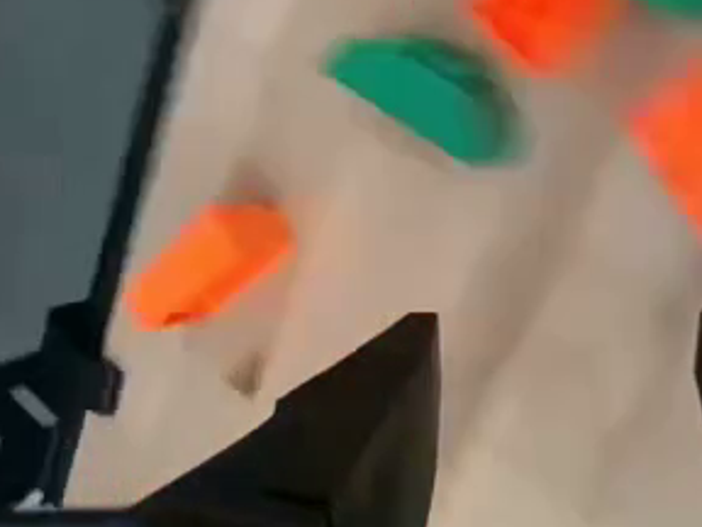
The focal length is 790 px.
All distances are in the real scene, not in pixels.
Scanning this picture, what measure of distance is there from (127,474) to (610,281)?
0.25 meters

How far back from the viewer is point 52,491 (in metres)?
0.42

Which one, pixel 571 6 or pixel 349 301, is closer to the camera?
pixel 571 6

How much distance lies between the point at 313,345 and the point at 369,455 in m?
0.24

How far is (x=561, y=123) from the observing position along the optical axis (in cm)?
23.9

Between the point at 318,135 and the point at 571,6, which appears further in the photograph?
the point at 318,135

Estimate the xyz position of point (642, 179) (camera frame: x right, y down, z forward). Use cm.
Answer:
(8.8, -2.5, 22.6)

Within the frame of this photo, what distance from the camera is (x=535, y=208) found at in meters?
0.25

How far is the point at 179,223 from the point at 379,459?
0.29 metres

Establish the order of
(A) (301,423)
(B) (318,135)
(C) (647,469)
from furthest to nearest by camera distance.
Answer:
(B) (318,135)
(C) (647,469)
(A) (301,423)

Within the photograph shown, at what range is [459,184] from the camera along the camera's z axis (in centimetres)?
26.7

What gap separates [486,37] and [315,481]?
21.4 cm

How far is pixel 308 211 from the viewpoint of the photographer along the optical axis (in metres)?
0.31

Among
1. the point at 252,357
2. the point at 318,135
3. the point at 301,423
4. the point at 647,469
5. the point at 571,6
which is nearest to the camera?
the point at 301,423

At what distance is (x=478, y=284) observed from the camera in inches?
10.57

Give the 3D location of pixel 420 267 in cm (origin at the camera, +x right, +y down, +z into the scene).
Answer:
(2.5, 0.1, 28.2)

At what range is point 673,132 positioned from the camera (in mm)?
200

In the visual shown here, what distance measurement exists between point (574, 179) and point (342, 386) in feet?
0.58

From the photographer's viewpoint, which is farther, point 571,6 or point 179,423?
point 179,423

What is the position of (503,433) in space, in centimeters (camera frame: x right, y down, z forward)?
(5.3, 5.8, 27.2)

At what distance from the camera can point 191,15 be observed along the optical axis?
332 mm

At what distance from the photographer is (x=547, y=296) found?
25.4 centimetres

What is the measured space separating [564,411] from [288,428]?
0.20 metres
